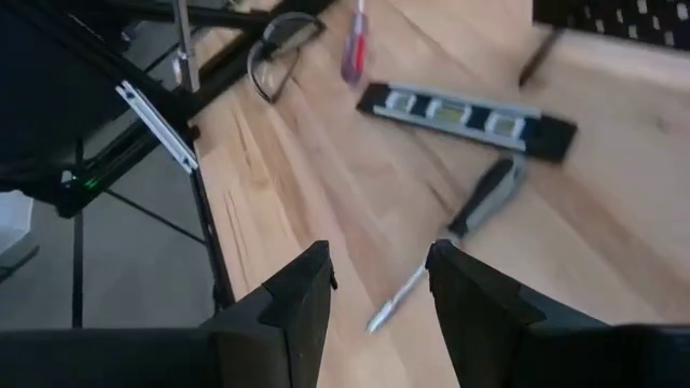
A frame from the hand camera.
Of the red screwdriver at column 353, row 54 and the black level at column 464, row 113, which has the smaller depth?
The black level.
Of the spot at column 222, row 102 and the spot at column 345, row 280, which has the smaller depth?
The spot at column 345, row 280.
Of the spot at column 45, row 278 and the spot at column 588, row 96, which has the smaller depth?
The spot at column 588, row 96.
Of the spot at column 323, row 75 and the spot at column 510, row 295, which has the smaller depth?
The spot at column 510, row 295.
